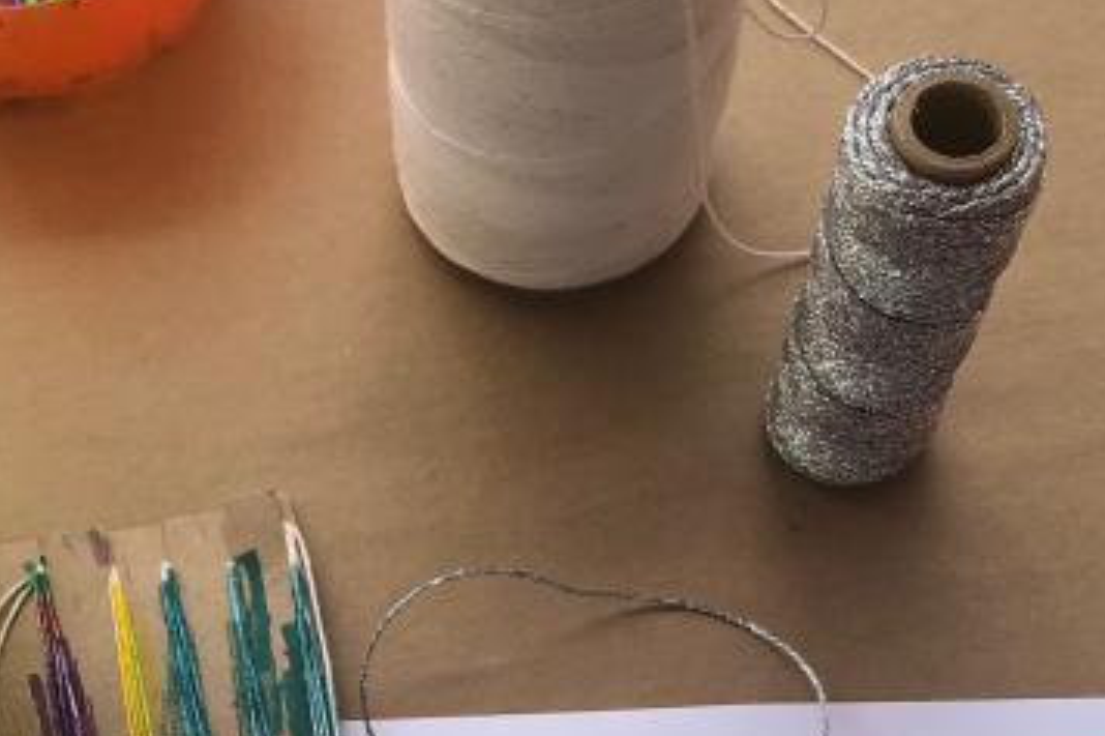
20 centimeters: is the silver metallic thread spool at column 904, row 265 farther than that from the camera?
yes

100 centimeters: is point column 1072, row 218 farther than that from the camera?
no

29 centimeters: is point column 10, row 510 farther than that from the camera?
yes

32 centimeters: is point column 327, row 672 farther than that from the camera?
yes

